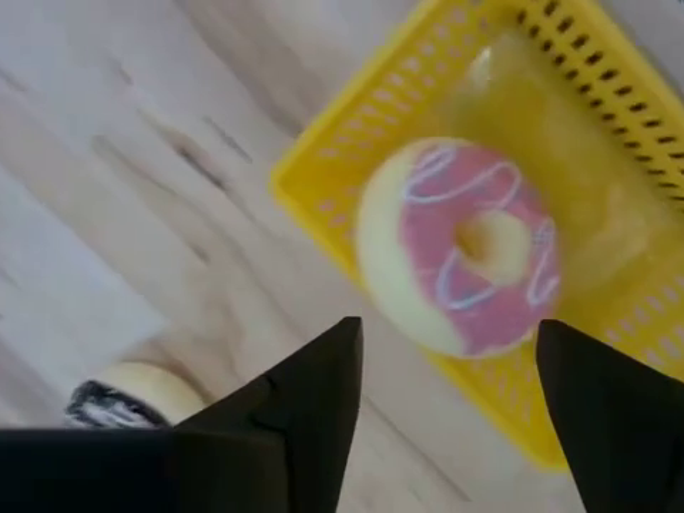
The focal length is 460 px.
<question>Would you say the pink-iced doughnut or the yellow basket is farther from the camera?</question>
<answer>The yellow basket, by depth.</answer>
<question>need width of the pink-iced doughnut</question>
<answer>I'd estimate 69 mm.</answer>
